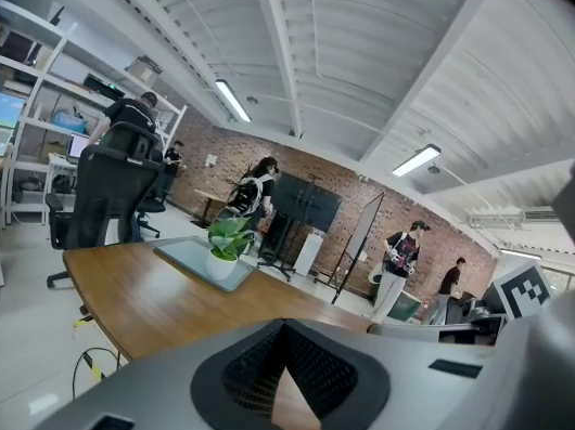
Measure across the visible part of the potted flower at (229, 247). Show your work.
Actual size: about 18.9 cm
Edge pixels: (227, 276), (232, 218)
Size in the image = sqrt((232 - 227)^2 + (276 - 218)^2) = 58 px
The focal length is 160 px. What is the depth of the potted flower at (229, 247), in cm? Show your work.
Distance from the camera = focal length * actual size / size in the image = 160 * 18.9 / 58 = 52.1 cm
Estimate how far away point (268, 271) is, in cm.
266.8
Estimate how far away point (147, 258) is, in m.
0.413
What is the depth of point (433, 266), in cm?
316.3
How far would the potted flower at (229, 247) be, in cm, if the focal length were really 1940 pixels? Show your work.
Distance from the camera = focal length * actual size / size in the image = 1940 * 18.9 / 58 = 632.2 cm
